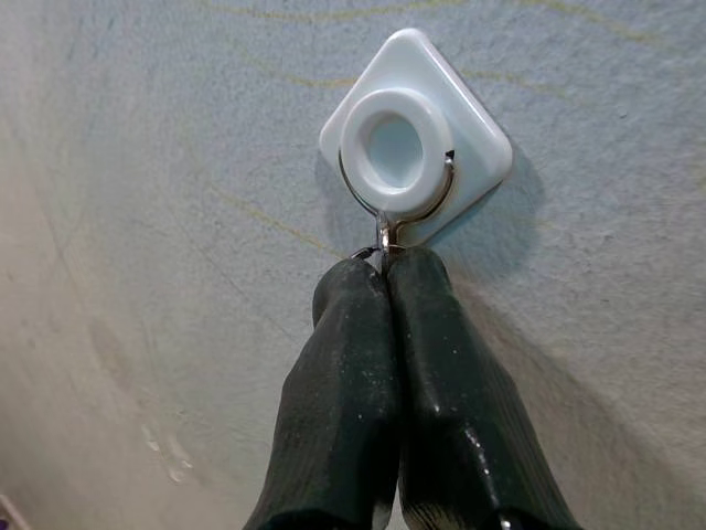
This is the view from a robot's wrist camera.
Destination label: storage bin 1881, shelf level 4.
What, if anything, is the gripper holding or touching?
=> The gripper is holding the end of a metal ring.
How far is the point at (175, 315) away from the white hook @ (415, 138)?
=> 15.1 centimeters
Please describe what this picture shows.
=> The picture shows two dark gripper fingers at a metal ring looped around the round knob of a white, diamond-shaped mount on a pale, textured surface.
The white hook @ (415, 138) is how far from the camera?
=> The white hook @ (415, 138) sits about 9.9 centimeters away.
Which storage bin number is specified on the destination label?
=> The specified storage bin number is 1881.
